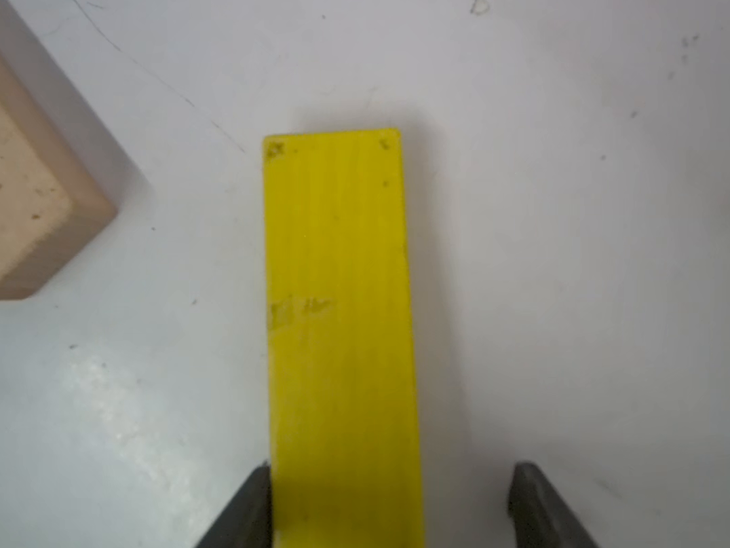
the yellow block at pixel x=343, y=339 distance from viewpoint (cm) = 8.9
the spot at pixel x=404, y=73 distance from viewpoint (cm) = 10.2
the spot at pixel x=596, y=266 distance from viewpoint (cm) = 9.9
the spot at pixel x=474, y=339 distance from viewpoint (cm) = 10.1
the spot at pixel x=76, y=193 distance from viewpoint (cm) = 9.8
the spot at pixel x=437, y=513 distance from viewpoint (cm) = 10.2
